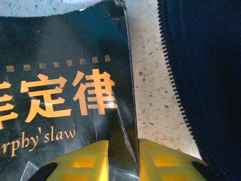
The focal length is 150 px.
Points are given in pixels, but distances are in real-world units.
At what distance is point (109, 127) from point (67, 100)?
3.0 cm

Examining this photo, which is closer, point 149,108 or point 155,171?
point 155,171

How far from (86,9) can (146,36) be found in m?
0.037

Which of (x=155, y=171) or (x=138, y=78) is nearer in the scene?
(x=155, y=171)

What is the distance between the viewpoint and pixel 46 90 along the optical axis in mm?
88

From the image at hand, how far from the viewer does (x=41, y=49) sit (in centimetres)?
8.6

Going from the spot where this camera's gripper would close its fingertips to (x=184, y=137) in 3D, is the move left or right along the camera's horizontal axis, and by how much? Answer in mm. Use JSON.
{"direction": "right", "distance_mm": 39}

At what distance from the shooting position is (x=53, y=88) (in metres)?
0.088

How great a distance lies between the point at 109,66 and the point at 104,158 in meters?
0.047

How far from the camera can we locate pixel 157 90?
9.2 cm

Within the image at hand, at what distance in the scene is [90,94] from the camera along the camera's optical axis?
3.40 inches

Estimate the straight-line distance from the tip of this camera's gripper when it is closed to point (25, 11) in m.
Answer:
0.121

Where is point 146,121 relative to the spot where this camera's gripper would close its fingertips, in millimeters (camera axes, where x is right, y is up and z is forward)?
(16, 15, 5)

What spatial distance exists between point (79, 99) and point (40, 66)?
0.030 meters

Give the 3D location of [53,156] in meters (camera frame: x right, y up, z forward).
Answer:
(-0.043, -0.041, 0.094)

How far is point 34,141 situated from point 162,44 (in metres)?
0.096

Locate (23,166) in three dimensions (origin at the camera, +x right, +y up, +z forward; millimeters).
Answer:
(-61, -46, 91)

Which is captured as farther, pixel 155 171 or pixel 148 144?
pixel 148 144

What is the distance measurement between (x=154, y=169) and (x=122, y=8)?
0.254 feet

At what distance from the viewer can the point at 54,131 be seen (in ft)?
0.299

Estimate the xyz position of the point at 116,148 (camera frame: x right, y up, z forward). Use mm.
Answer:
(-3, -33, 87)

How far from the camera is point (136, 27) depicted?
8.8cm

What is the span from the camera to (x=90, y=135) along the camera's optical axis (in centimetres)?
9.1

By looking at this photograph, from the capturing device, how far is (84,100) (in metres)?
0.088
